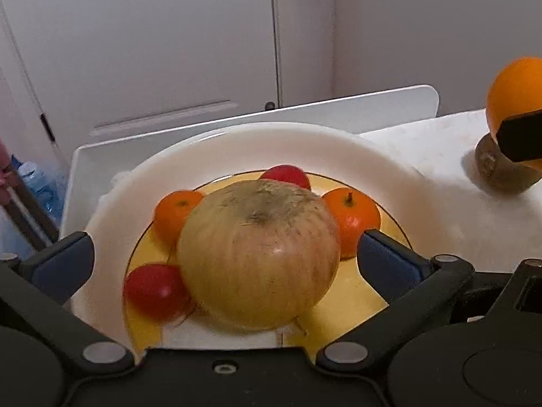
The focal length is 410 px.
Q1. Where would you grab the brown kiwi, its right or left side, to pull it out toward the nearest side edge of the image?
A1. right

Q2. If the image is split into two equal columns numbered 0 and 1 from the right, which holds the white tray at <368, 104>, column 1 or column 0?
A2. column 0

